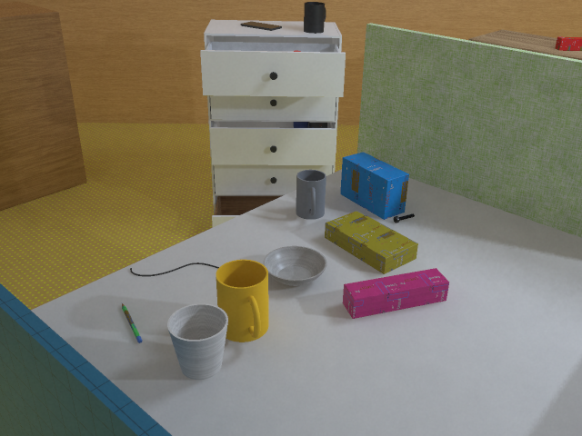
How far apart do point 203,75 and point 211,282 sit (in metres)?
1.141

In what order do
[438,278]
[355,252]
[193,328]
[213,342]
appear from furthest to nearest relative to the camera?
[355,252], [438,278], [193,328], [213,342]

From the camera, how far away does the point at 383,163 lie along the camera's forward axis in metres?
1.349

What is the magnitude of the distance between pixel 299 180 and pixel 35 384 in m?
0.726

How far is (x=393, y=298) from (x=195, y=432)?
402 mm

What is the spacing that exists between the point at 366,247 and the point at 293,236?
0.578 ft

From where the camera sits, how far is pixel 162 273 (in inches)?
43.61

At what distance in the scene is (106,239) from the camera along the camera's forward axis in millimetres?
2520

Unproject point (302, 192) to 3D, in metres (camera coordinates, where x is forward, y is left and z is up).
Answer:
(1.283, -0.025, 0.057)

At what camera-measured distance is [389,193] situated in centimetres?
128.4

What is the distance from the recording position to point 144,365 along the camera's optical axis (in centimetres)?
89.3

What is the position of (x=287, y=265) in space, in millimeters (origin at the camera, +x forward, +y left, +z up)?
(1131, 6, -92)

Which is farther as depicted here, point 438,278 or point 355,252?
point 355,252

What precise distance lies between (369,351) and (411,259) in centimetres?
29.0

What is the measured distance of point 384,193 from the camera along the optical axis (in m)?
1.286

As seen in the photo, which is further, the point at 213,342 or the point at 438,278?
the point at 438,278

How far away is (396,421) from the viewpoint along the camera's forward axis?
31.45 inches

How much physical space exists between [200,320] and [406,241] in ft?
1.514

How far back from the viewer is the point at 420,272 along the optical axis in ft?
3.446

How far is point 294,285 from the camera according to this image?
3.484ft

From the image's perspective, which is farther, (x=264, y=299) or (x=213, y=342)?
(x=264, y=299)

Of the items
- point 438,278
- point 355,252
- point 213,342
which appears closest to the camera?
point 213,342

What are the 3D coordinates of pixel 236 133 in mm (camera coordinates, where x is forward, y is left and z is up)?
(2313, 213, 331)
